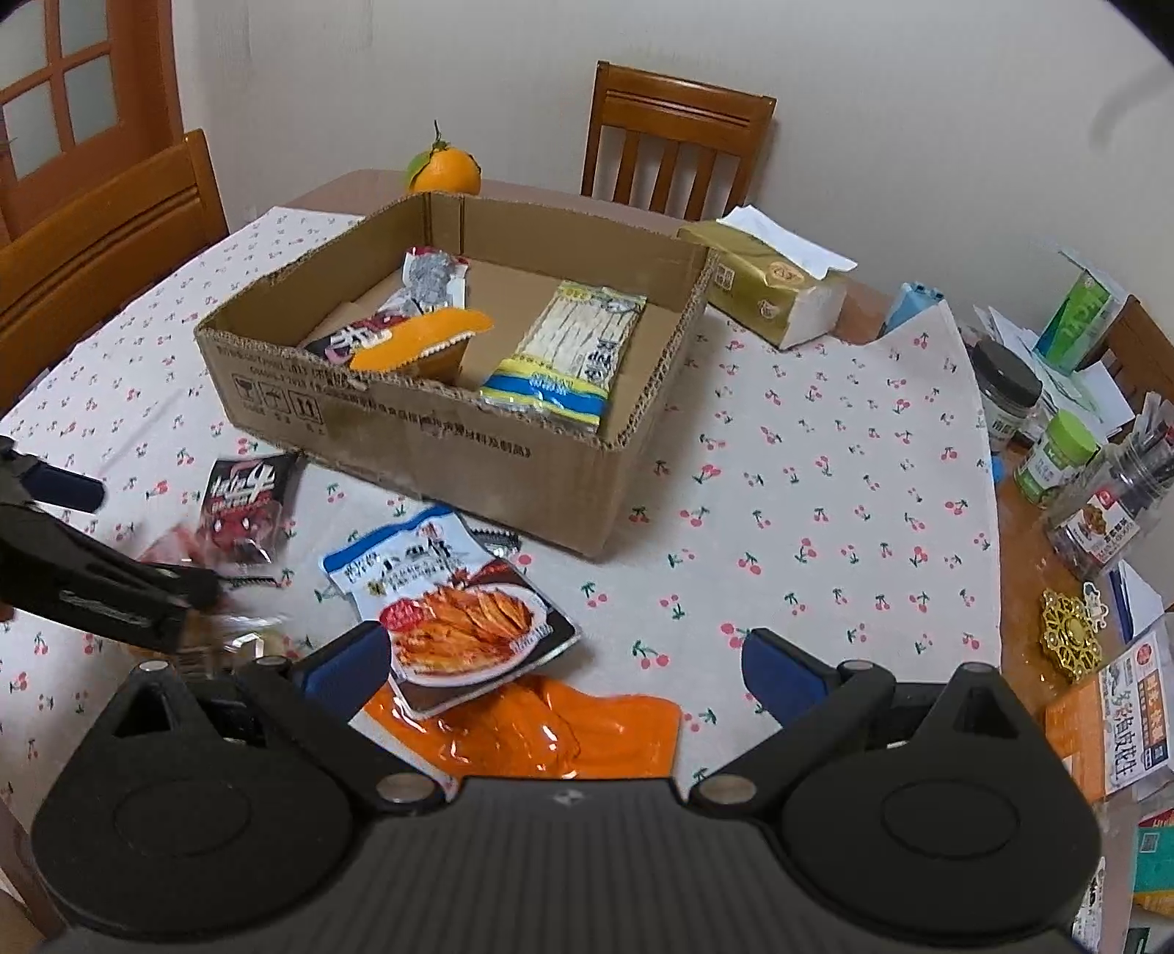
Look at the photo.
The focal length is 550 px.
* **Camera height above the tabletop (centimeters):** 22.9
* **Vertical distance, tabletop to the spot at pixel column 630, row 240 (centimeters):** 5.9
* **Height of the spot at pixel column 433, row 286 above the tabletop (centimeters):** 3.0
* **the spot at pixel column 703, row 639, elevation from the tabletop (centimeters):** 0.0
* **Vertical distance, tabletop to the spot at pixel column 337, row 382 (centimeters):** 7.1
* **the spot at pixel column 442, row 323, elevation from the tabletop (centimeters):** 7.5
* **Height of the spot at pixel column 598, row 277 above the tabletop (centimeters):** 2.1
